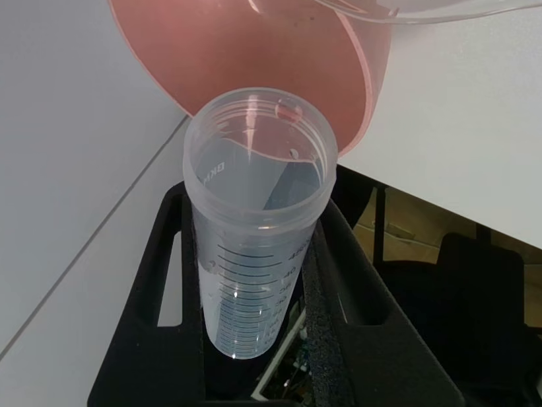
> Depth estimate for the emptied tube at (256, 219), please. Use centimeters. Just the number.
9.7
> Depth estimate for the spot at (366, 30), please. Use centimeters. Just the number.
16.5
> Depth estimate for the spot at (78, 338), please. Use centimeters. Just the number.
42.1
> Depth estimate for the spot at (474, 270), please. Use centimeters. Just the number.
127.1
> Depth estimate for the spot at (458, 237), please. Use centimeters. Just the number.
126.4
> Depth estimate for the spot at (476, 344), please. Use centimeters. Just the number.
125.3
